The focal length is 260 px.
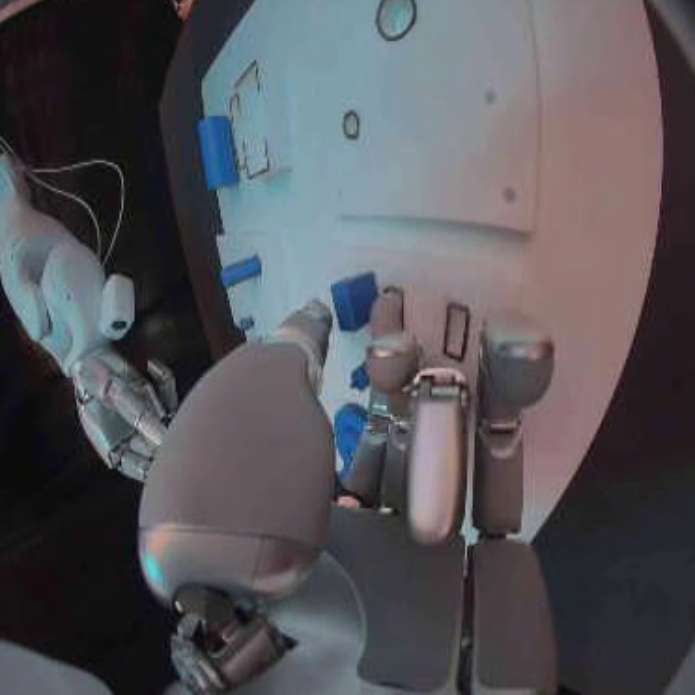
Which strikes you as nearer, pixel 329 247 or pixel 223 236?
pixel 329 247

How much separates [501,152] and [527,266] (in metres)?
0.039

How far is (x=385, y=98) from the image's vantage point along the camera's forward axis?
0.101 meters

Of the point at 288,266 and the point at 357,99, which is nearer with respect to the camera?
the point at 357,99

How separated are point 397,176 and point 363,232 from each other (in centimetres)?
3.6

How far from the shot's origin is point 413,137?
0.101 meters

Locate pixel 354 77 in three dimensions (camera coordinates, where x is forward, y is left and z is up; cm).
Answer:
(10.6, -0.5, 11.4)

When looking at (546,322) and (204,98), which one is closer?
(546,322)

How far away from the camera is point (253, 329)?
0.972ft

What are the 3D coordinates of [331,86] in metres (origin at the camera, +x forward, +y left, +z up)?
(0.116, 0.007, 0.120)

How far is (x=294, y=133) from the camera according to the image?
151mm

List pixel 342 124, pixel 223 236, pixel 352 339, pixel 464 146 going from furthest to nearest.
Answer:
1. pixel 223 236
2. pixel 352 339
3. pixel 342 124
4. pixel 464 146

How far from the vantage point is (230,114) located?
18.3 centimetres

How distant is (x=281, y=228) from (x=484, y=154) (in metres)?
0.160

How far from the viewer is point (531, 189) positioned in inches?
3.01

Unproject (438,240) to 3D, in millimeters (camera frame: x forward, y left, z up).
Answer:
(115, -44, 42)

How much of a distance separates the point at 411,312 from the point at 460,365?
0.113 ft

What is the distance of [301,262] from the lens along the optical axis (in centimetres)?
19.4

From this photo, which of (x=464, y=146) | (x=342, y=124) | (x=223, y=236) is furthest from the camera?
(x=223, y=236)

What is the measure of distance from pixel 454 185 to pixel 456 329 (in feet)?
0.180

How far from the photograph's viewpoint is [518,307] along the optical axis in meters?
0.098

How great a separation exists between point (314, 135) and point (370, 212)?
0.060 metres

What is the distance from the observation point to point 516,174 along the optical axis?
0.079 m
